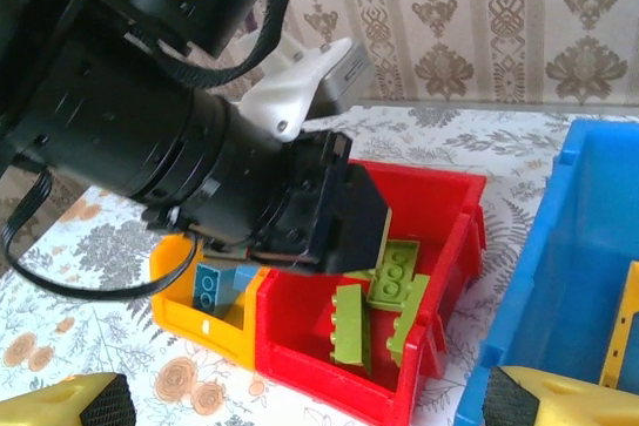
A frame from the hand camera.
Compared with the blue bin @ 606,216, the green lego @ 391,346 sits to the left in the photo.
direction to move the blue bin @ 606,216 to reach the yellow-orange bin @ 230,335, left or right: left
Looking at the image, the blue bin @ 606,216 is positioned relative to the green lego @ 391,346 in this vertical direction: up.
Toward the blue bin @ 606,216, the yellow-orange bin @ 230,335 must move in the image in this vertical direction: up.
